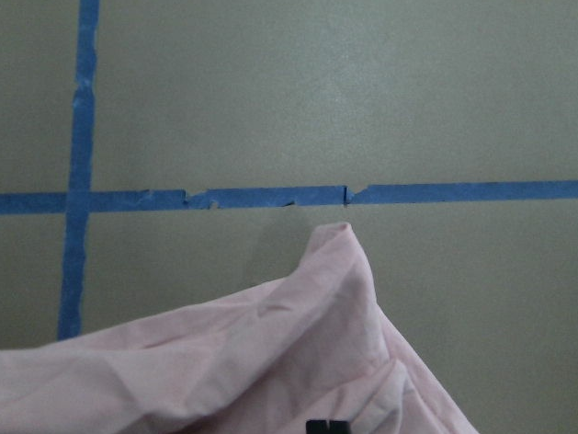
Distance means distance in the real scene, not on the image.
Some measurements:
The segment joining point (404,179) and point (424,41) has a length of 0.09 metres.
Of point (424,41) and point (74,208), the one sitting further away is point (424,41).
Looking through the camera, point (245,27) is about 0.23 metres away.
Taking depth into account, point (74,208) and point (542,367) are 0.23 metres apart.
